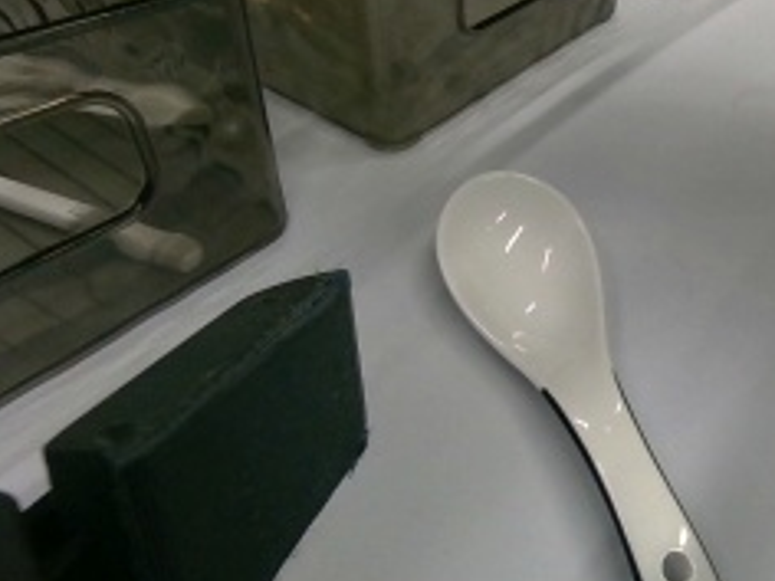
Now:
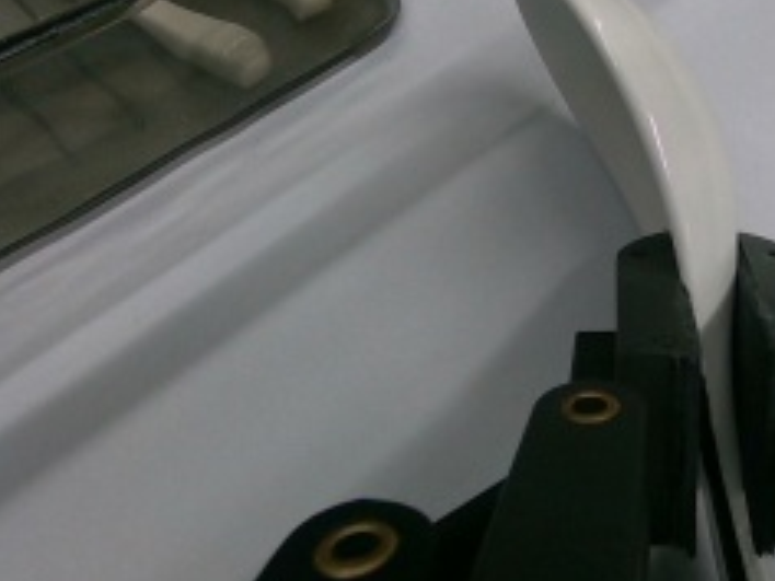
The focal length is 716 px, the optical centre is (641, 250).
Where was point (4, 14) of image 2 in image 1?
[10, 245]
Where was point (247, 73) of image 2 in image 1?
[187, 262]
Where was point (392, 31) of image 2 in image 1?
[282, 232]
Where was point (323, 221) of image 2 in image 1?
hidden
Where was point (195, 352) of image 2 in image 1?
hidden
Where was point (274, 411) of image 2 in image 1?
hidden
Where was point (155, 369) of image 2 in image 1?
hidden
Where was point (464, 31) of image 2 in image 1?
[331, 228]
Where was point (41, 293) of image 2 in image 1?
[40, 412]
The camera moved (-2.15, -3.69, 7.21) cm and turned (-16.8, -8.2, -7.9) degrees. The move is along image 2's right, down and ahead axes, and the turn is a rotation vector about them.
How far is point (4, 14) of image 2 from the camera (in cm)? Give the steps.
Same point in image 1: (10, 245)
Lens distortion: small
Without the rotation = (10, 245) rotated by (16.8, 8.2, 7.9) degrees = (162, -37)
Disparity in x = 162 - 4 = 158 px
Pixels from centre = 162 - 641 = -479 px
Depth = (focal length · move right - pixels from centre · move ahead) / disparity = (716 · (-2.15) - (-479) · 7.21) / 158 = (-1539.4 - (-3453.59)) / 158 = 1914.19 / 158 = 12.1 cm
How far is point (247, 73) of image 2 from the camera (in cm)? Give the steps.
Same point in image 1: (187, 262)
Lens distortion: small
Without the rotation = (187, 262) rotated by (16.8, 8.2, 7.9) degrees = (318, -1)
Disparity in y = -1 - 73 = -74 px
Pixels from centre = -1 - 250 = -251 px
Depth = (focal length · move down - pixels from centre · move ahead) / disparity = (716 · (-3.69) - (-251) · 7.21) / (-74) = (-2642.04 - (-1809.71)) / (-74) = -832.33 / (-74) = 11.2 cm
